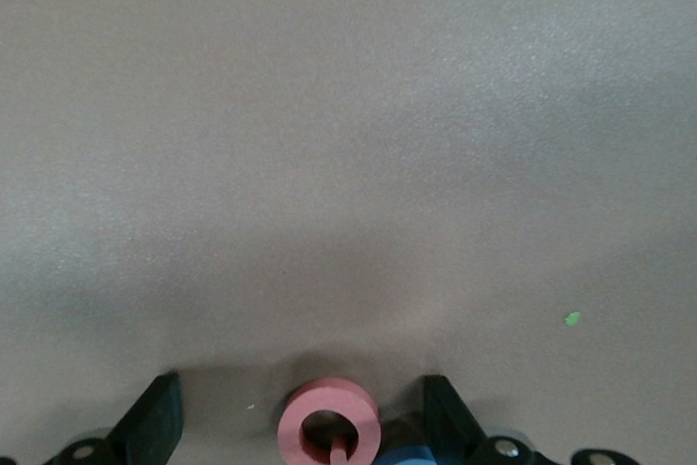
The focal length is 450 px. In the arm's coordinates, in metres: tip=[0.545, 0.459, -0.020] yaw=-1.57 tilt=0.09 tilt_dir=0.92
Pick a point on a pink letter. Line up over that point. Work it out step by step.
Pink letter: pixel (329, 428)
Spot straight below the gripper: (302, 383)
Offset right in the image ≈ 0.011 m
Offset up in the image ≈ -0.008 m
Image right, in the arm's axes = (cos(yaw), sin(yaw)) = (cos(-1.57), sin(-1.57)) = (0.001, -1.000)
Image up, in the arm's axes = (-sin(yaw), cos(yaw)) = (1.000, 0.001)
Move = offset right × image right + offset up × image up = 0.011 × (0.001, -1.000) + (-0.008) × (1.000, 0.001) = (-0.008, -0.011) m
Goal = tip + move = (0.545, 0.459) + (-0.008, -0.011) = (0.537, 0.448) m
Distance to move = √((-0.008)² + (-0.011)²) = 0.014 m
Lined up before the move (within 0.02 m)? 0.014 < 0.02, so yes
